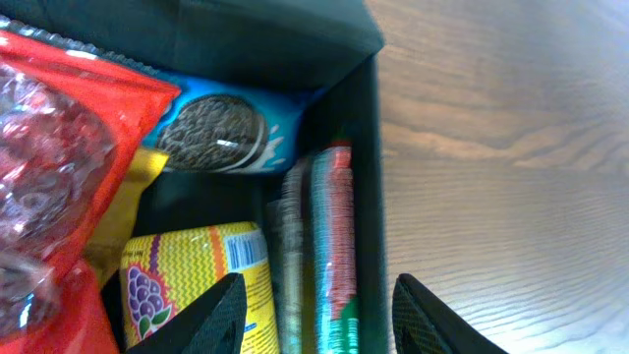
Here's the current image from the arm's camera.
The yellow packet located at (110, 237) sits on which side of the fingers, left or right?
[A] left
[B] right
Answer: [A]
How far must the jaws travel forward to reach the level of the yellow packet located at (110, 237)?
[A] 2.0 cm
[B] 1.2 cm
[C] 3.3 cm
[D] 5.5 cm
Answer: [C]
